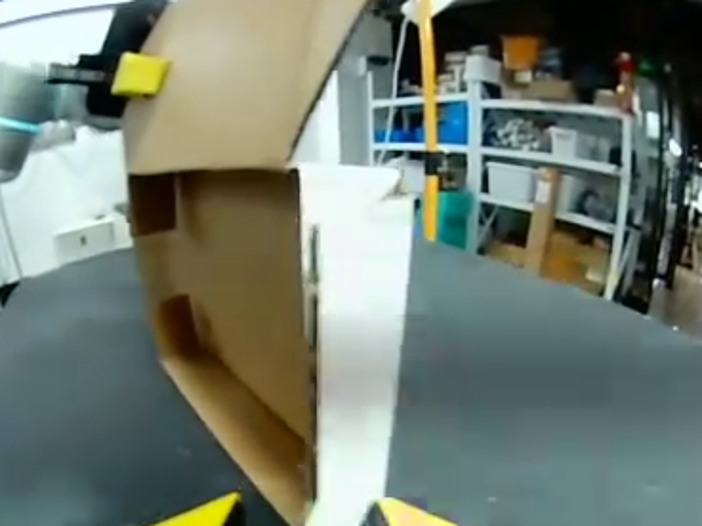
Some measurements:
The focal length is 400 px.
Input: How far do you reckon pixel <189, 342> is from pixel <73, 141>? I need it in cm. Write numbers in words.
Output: One hundred eighty-nine centimetres
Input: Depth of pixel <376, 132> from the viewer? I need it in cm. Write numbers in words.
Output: Three hundred sixty-seven centimetres
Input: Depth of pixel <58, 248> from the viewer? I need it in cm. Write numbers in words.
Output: Two hundred twenty-one centimetres
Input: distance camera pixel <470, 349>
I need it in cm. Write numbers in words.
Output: Thirty-one centimetres
